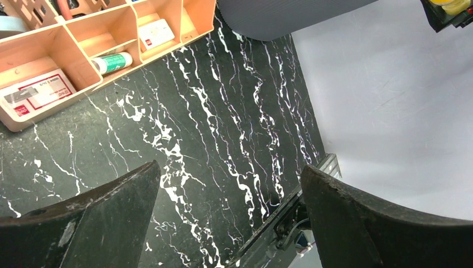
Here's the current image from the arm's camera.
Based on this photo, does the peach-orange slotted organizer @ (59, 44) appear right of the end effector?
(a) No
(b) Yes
(a) No
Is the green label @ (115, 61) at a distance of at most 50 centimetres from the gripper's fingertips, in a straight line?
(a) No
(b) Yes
(b) Yes
